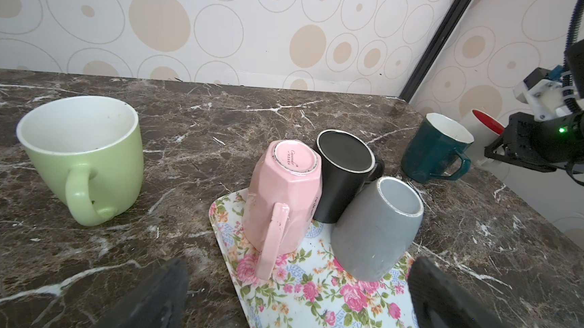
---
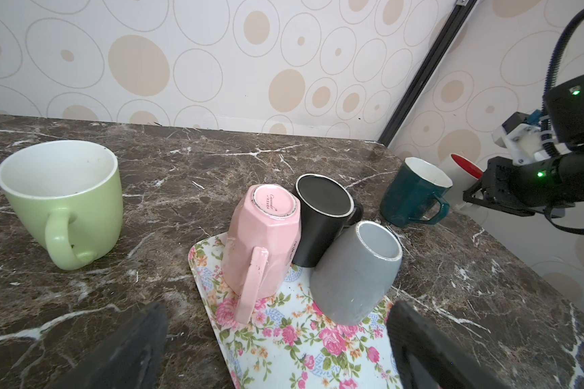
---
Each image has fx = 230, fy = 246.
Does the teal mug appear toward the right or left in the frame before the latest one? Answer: right
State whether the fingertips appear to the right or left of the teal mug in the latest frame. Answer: left
